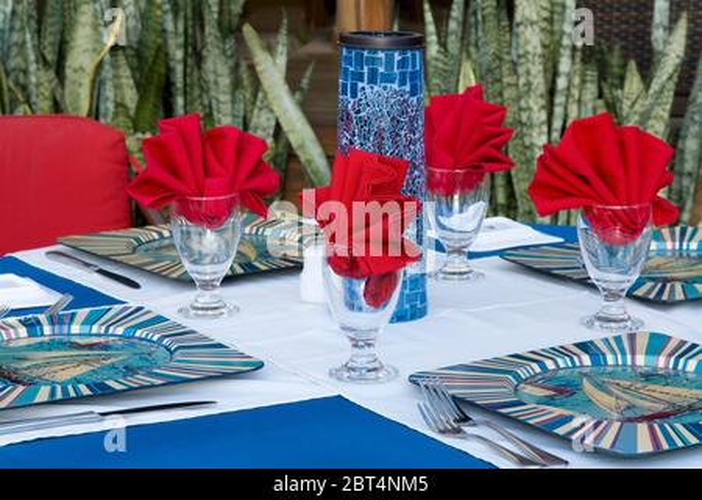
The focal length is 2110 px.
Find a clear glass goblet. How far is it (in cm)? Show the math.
Location: (615, 260)
Endpoints: (612, 332), (616, 207)
Apparent size = sqrt((616 - 612)**2 + (332 - 207)**2) = 125 px
Physical size ~ 15.4 cm
Depth = focal length * physical size / apparent size = 2110 * 15.4 / 125 = 260.0 cm
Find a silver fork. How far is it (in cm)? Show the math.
Location: (465, 419)
Endpoints: (420, 386), (563, 466)
Apparent size = sqrt((563 - 420)**2 + (466 - 386)**2) = 164 px
Physical size ~ 18.1 cm
Depth = focal length * physical size / apparent size = 2110 * 18.1 / 164 = 232.9 cm
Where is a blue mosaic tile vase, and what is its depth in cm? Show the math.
Location: (387, 125)
Endpoints: (372, 32), (418, 316)
Apparent size = sqrt((418 - 372)**2 + (316 - 32)**2) = 288 px
Physical size ~ 35.9 cm
Depth = focal length * physical size / apparent size = 2110 * 35.9 / 288 = 263.0 cm
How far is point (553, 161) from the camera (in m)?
2.671
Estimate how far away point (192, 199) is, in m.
2.684
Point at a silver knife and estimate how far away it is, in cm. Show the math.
Location: (89, 267)
Endpoints: (47, 252), (141, 286)
Apparent size = sqrt((141 - 47)**2 + (286 - 252)**2) = 100 px
Physical size ~ 14.6 cm
Depth = focal length * physical size / apparent size = 2110 * 14.6 / 100 = 308.1 cm
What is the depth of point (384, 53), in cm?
262.4
